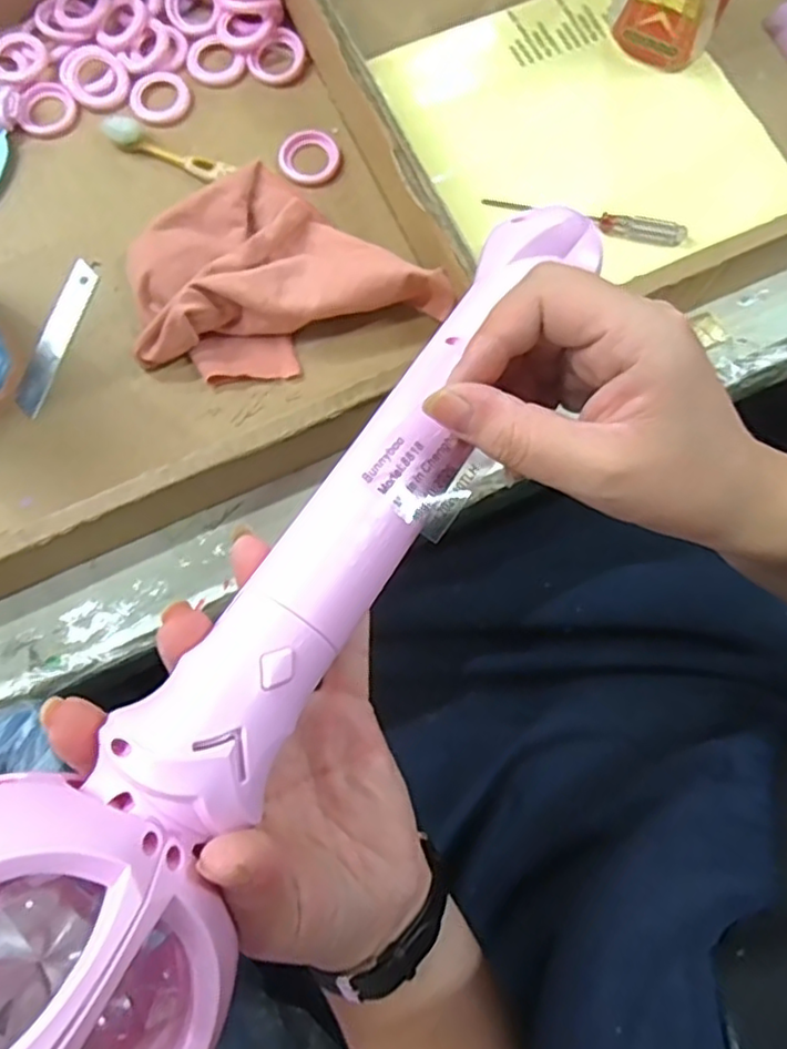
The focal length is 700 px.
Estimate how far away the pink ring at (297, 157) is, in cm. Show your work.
Edge pixels: (277, 158), (342, 158)
Physical size parallel to the image plane ≈ 4.1 cm
Size in pixels = 342 − 277 = 65 px
Distance from the camera = focal length × physical size / size in pixels = 700 × 4.1 / 65 = 44.2 cm
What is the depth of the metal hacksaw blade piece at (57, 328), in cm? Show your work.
Edge pixels: (90, 263), (23, 411)
Physical size parallel to the image plane ≈ 9.7 cm
Size in pixels = √((90 − 23)² + (411 − 263)²) = 162 px
Distance from the camera = focal length × physical size / size in pixels = 700 × 9.7 / 162 = 41.9 cm
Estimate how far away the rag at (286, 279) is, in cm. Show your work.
Edge pixels: (129, 279), (448, 279)
Physical size parallel to the image plane ≈ 18.4 cm
Size in pixels = 448 − 129 = 319 px
Distance from the camera = focal length × physical size / size in pixels = 700 × 18.4 / 319 = 40.4 cm
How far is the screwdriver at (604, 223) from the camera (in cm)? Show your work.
Edge pixels: (483, 205), (688, 234)
Physical size parallel to the image plane ≈ 12.5 cm
Size in pixels = √((688 − 483)² + (234 − 205)²) = 207 px
Distance from the camera = focal length × physical size / size in pixels = 700 × 12.5 / 207 = 42.3 cm
